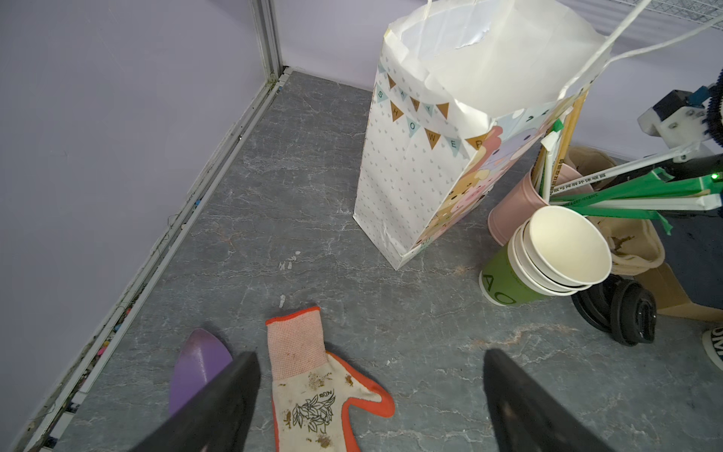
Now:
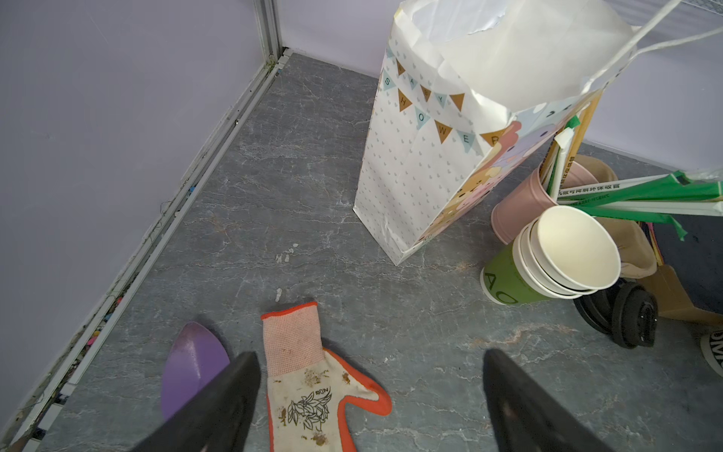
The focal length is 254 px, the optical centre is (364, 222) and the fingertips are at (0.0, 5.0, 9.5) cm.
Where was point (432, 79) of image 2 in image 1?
[420, 91]
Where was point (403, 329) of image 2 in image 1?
[404, 331]
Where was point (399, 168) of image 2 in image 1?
[394, 174]
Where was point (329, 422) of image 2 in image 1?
[333, 424]
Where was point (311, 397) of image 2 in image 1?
[315, 400]
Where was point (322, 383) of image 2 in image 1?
[326, 386]
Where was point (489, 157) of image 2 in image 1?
[476, 160]
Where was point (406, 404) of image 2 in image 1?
[409, 406]
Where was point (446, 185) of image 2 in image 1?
[438, 188]
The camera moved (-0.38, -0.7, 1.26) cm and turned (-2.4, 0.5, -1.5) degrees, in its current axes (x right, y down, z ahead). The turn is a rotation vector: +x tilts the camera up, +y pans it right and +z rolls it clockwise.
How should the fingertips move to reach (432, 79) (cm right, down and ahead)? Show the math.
Match in image 1: (420, 91)
Lens distortion: small
Corrected for the turn = (420, 91) rotated by (2.4, -0.5, 1.5) degrees = (423, 79)
Shift in x = 423 - 432 = -9 px, too small to triangulate
Depth ~ 16.9 cm
Right of the camera ~ 4.5 cm
Down from the camera ~ -8.9 cm
Offset = (right, down, depth) - fingertips = (4.5, -8.9, 16.9) - (0.0, 5.0, 9.5) = (4.5, -13.9, 7.4) cm
If I closed now, would that point be between the fingertips? no
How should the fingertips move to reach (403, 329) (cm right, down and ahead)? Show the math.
Match in image 1: (404, 331)
Lens distortion: small, but non-square pixels can throw off triangulation
Depth ~ 34.3 cm
Right of the camera ~ 5.2 cm
Down from the camera ~ 13.4 cm
Offset = (right, down, depth) - fingertips = (5.2, 13.4, 34.3) - (0.0, 5.0, 9.5) = (5.2, 8.4, 24.8) cm
If I closed now, would that point be between the fingertips? no
